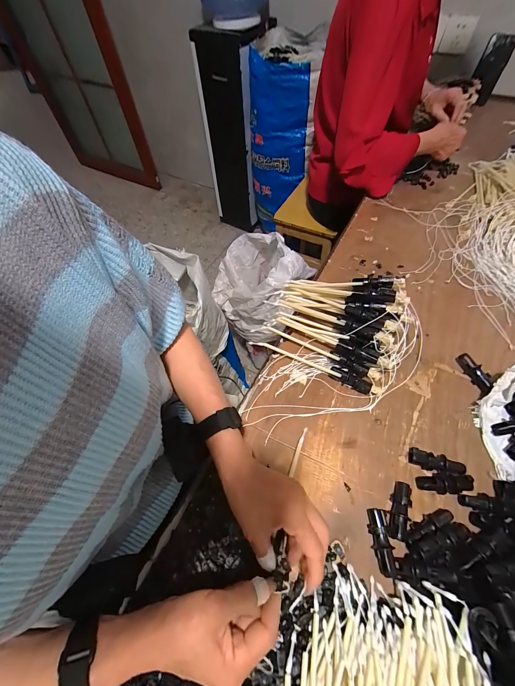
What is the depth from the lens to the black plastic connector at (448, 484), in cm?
36.9
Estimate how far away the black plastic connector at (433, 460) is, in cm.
38.1
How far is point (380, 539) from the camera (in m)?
0.326
